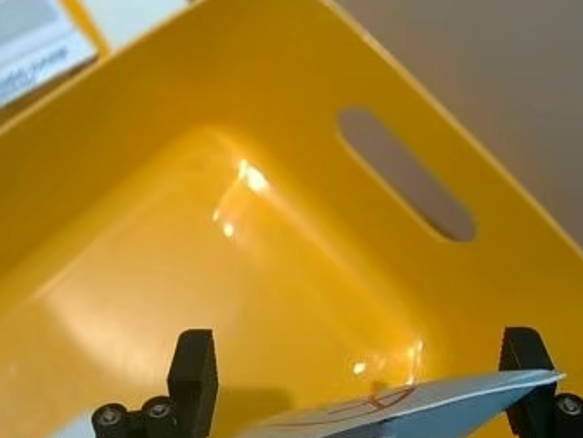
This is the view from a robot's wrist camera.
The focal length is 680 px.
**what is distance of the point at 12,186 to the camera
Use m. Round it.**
roughly 0.24 m

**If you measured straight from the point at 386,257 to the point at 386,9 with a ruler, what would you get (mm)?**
roughly 123 mm

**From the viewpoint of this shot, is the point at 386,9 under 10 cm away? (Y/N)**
N

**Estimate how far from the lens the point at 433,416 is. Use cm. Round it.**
roughly 14 cm

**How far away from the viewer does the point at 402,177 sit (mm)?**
roughly 314 mm

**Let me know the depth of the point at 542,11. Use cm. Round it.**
roughly 23 cm

